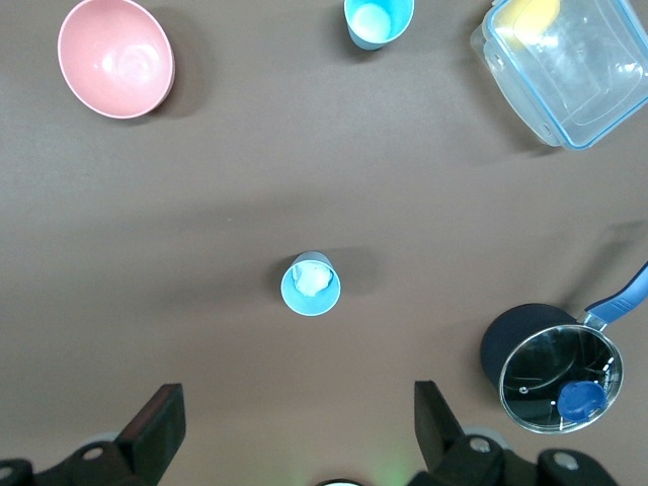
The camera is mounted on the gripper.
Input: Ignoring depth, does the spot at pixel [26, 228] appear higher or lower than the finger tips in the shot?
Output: higher
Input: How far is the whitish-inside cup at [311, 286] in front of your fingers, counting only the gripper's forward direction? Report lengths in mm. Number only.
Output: 400
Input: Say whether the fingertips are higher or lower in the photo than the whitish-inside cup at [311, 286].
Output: lower
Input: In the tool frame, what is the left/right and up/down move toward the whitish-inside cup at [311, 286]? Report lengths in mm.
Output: 7 left / 47 down
